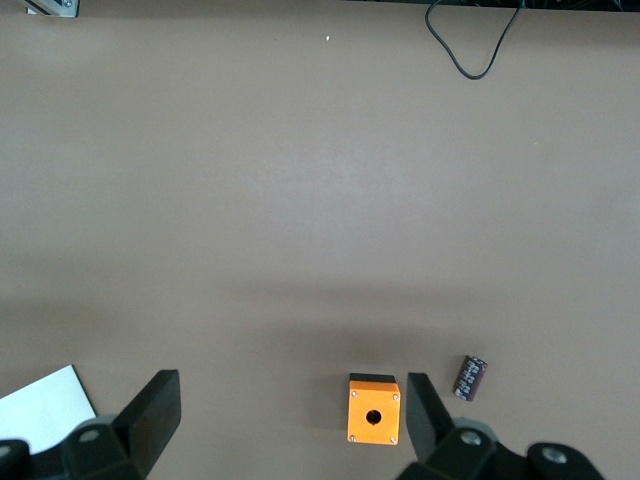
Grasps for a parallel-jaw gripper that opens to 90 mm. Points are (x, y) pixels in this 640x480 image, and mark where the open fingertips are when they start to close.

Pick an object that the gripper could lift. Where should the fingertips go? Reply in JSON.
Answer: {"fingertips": [[441, 382], [492, 369]]}

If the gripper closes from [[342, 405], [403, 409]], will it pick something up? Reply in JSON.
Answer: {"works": true}

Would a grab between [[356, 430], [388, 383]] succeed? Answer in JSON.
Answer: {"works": false, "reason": "too_narrow"}

